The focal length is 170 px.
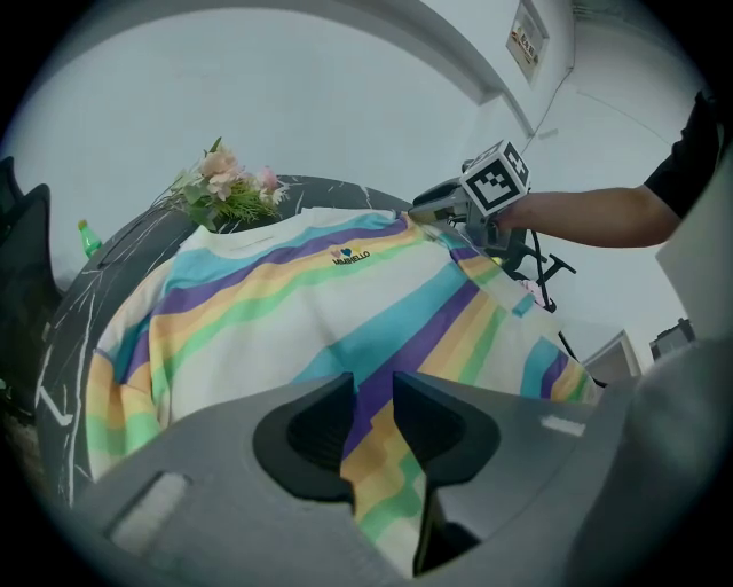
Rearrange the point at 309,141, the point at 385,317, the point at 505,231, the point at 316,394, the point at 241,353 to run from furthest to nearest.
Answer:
the point at 309,141, the point at 505,231, the point at 385,317, the point at 241,353, the point at 316,394

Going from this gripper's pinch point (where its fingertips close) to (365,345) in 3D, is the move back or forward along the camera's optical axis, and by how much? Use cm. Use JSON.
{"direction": "forward", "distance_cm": 2.5}

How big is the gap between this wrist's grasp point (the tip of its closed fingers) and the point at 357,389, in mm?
24

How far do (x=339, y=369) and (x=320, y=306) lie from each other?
0.057m

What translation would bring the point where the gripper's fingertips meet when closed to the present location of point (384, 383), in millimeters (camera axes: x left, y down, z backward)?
(-3, 17, -7)

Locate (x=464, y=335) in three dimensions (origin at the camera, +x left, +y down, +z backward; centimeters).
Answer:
(-10.0, 5.1, -16.7)

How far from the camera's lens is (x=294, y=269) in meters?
0.170

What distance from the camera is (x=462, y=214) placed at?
0.244 m

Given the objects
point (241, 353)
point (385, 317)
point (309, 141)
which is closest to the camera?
point (241, 353)

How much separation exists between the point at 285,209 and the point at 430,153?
0.974 m

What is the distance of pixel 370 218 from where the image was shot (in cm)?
29.1

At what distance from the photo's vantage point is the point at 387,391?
0.113 m

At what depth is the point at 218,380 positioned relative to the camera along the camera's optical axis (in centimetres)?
8.5

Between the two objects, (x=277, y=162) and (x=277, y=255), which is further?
(x=277, y=162)

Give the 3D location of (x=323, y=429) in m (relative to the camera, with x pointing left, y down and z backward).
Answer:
(0.024, 0.072, -0.072)

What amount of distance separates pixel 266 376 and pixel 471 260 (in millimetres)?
312

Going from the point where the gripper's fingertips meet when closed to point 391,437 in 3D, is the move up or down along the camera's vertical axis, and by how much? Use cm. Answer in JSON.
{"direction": "down", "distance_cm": 4.4}

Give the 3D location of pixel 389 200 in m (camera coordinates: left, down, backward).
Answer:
(-0.055, -0.242, -0.447)

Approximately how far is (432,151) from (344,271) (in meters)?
1.063

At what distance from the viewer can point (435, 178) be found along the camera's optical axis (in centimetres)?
97.8

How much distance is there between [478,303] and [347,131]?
80.4cm

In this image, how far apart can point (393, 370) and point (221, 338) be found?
0.133m

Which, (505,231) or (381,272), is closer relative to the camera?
(381,272)

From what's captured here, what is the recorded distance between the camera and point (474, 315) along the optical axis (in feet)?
0.629

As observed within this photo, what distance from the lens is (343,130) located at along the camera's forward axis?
56.5 cm

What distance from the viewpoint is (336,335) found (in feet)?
0.439

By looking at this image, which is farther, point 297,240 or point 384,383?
point 297,240
